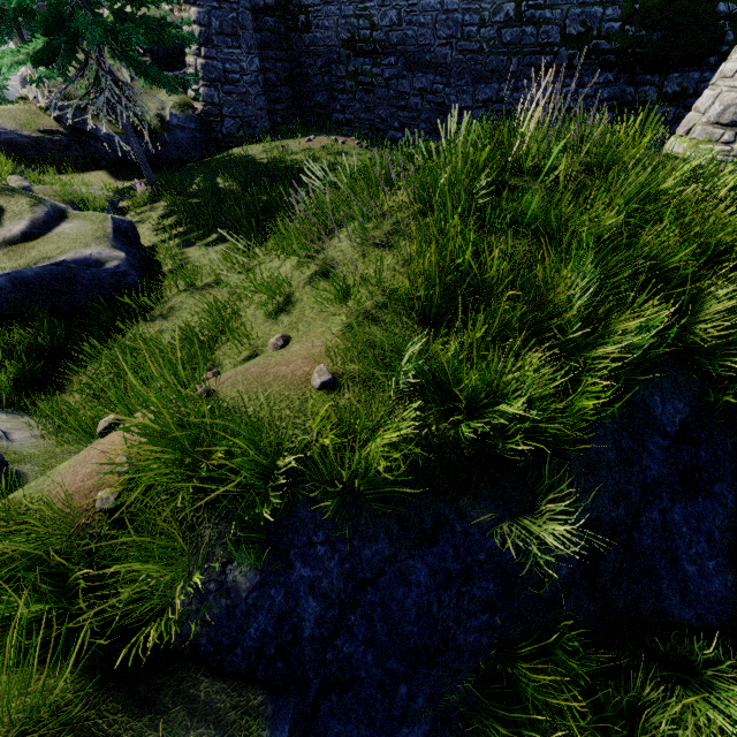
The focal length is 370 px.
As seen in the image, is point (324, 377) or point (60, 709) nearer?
point (60, 709)

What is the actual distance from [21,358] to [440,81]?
58.5 feet

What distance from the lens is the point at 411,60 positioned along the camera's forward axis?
16266 millimetres

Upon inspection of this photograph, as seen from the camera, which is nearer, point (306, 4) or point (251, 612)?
point (251, 612)

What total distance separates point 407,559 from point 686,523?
3.29 meters

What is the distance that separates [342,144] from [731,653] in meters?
16.6

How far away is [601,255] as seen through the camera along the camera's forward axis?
13.0 feet

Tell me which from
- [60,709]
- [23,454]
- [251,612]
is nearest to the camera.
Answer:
[60,709]

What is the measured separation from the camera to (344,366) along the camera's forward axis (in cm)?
370

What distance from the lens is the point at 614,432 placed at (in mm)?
4051

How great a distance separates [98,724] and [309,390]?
2.74m

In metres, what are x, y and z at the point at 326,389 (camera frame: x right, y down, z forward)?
(-0.43, 0.22, 3.77)

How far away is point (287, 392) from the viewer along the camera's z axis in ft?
12.3

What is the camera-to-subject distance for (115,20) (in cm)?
1080

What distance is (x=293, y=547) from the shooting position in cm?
315

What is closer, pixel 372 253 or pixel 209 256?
pixel 372 253

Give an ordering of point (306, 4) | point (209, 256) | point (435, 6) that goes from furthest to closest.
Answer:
point (306, 4), point (435, 6), point (209, 256)

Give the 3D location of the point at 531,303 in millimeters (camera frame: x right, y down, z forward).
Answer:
(1881, -751, 4254)

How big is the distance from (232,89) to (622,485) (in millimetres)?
20426

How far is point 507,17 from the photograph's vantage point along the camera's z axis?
13742mm

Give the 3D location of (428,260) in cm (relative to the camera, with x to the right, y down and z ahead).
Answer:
(67, -120, 411)

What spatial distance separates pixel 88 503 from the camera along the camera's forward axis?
3.21 metres

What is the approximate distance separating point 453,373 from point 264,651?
2.98m
